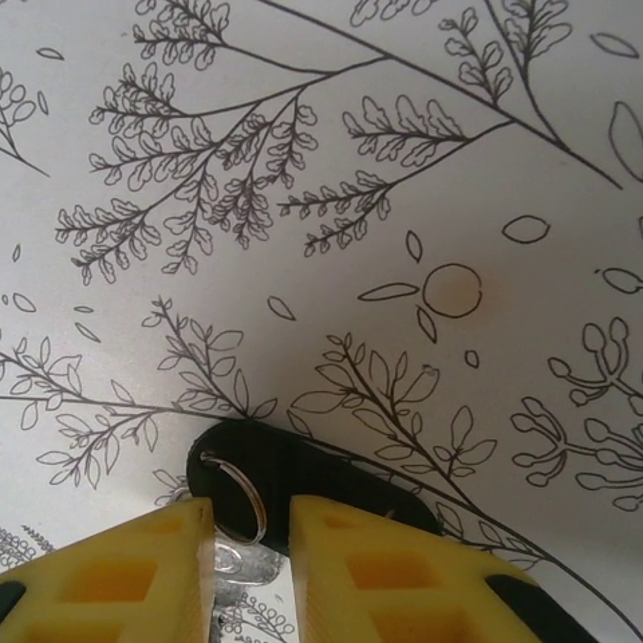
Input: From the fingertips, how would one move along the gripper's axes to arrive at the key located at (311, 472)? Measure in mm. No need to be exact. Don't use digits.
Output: eleven millimetres right, seven millimetres up, four millimetres forward
